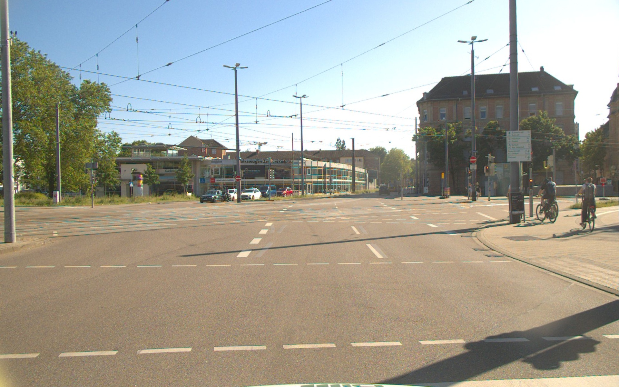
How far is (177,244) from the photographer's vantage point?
579 inches

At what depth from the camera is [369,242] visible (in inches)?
608

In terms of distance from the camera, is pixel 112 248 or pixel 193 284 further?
pixel 112 248

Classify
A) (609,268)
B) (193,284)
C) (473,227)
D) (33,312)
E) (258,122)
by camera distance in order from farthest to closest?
(258,122), (473,227), (609,268), (193,284), (33,312)

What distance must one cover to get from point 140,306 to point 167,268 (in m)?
3.47

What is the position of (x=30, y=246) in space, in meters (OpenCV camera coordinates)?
(-7.27, 1.38, 13.33)

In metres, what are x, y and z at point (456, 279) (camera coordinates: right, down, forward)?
(2.49, 1.49, 9.12)

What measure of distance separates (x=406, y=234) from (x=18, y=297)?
12722mm

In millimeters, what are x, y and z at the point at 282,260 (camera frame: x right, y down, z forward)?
(-710, 1476, 11462)

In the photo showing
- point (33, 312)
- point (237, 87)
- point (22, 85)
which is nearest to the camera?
point (33, 312)

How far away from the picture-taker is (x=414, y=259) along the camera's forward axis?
38.6 feet

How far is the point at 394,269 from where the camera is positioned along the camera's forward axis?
33.8 feet

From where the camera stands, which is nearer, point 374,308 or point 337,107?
point 374,308

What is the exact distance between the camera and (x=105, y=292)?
7.85 m

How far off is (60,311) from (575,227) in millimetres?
16784

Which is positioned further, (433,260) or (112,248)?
(112,248)

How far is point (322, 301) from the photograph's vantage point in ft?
24.0

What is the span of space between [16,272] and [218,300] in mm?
4940

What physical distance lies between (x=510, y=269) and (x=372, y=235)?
7.22 meters

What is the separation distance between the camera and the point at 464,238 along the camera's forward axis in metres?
16.5

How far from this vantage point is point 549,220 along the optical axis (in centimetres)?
2199

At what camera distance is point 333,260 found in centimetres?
1164

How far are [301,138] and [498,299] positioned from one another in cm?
7023
